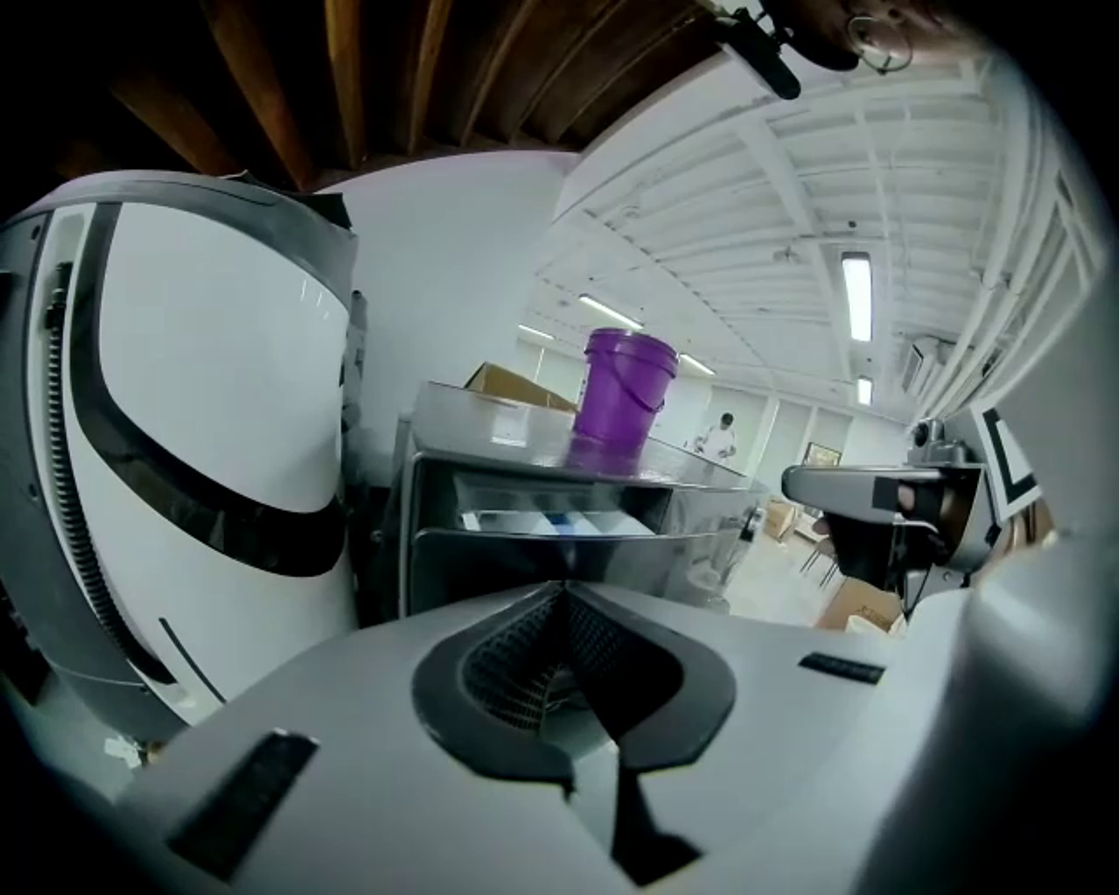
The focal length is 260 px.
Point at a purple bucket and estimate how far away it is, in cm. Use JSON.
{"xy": [632, 374], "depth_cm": 39.4}
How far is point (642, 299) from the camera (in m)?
3.420
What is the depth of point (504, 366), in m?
1.622
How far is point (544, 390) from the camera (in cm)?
125.6
